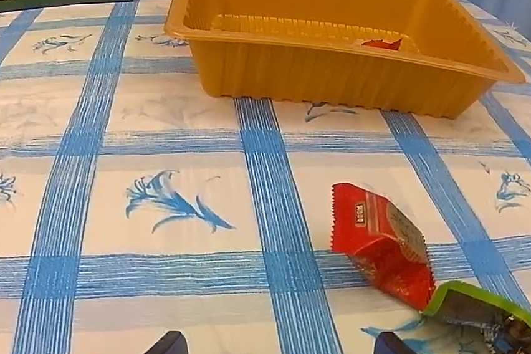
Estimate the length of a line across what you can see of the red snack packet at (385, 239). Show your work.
Physical span: about 3.3 cm
Edge pixels: (360, 269), (405, 217)
Apparent span = sqrt((405 - 360)^2 + (269 - 217)^2) = 69 px
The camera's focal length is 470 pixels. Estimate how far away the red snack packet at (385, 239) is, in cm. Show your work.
Distance = focal length * physical span / apparent span = 470 * 3.3 / 69 = 22.5 cm
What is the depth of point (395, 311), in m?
0.223
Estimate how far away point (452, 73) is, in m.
0.319
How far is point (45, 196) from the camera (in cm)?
24.6
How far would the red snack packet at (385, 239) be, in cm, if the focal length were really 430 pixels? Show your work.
Distance = focal length * physical span / apparent span = 430 * 3.3 / 69 = 20.6 cm
